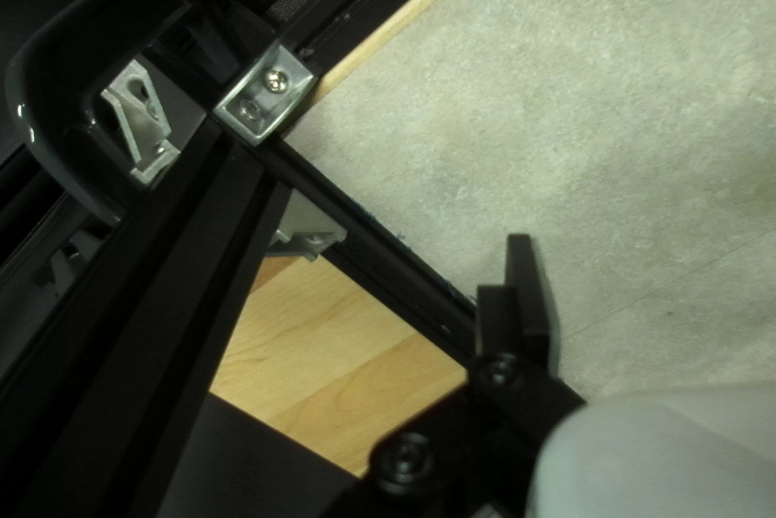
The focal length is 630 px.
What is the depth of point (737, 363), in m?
0.33
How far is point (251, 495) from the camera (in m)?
0.56
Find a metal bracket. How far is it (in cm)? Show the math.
Position in the image: (270, 91)
Endpoints: (234, 129), (298, 60)
Span in pixels = sqrt((298 - 234)**2 + (129 - 60)**2) = 94 px
True span ~ 3.4 cm
Depth = focal length * true span / span in pixels = 630 * 3.4 / 94 = 22.8 cm
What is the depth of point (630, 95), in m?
0.24
